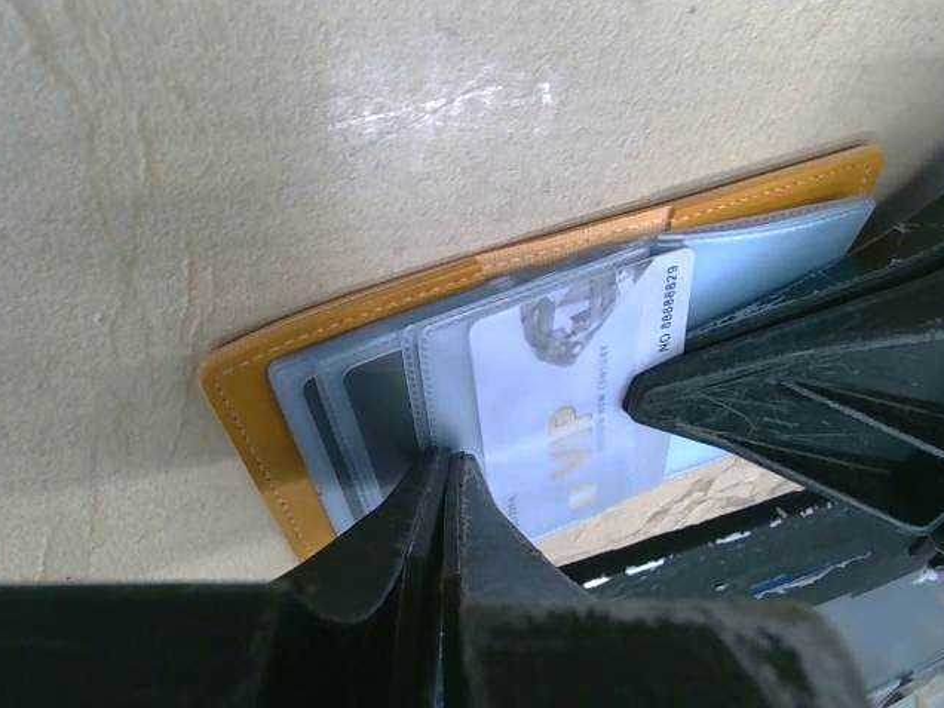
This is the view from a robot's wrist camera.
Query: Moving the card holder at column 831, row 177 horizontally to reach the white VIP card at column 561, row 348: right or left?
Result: left
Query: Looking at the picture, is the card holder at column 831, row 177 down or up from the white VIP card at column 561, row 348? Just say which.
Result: up
